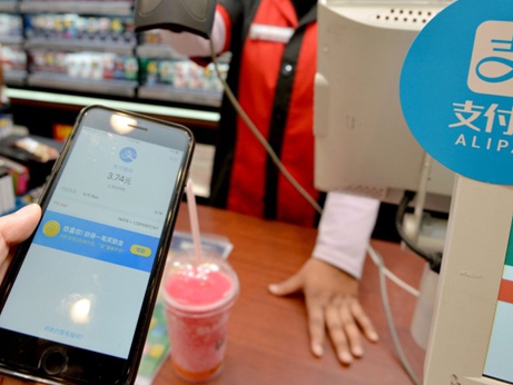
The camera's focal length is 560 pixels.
**please estimate depth for the drinking straw
In centimeters, please. No need to be exact. Say it as you would aloud.**
fifty-six centimetres

**Any idea how wide the drinking straw is in centimeters? No need to be exact. Say it as you would aloud.**
one centimetre

**Not the length, the width: how wide is the cup lid in centimeters? No need to be exact. Say it as you would aloud.**
eight centimetres

